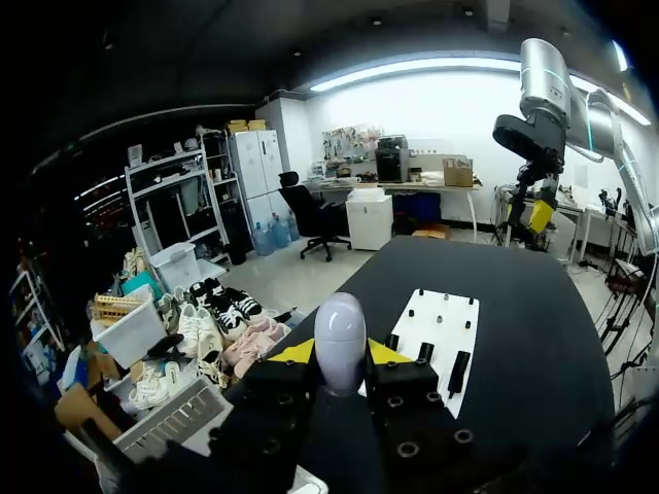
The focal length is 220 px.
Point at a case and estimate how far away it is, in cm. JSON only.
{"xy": [340, 338], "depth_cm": 8.4}
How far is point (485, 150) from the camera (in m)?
2.187
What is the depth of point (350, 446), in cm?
20.6
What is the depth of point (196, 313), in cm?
77.4
